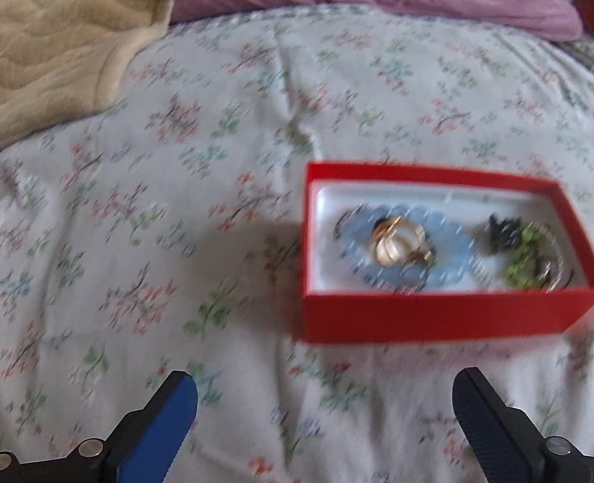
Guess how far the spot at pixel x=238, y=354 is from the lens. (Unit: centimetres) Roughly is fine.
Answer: Approximately 19 centimetres
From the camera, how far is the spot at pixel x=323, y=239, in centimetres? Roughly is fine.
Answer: Approximately 19 centimetres
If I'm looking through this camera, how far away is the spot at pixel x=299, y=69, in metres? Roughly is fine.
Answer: Approximately 0.34 metres
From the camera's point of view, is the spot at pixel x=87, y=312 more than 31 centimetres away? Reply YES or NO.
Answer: NO
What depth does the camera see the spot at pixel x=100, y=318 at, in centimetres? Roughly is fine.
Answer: Approximately 21 centimetres
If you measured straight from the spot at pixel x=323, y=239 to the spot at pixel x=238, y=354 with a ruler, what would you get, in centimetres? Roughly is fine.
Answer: Approximately 8 centimetres
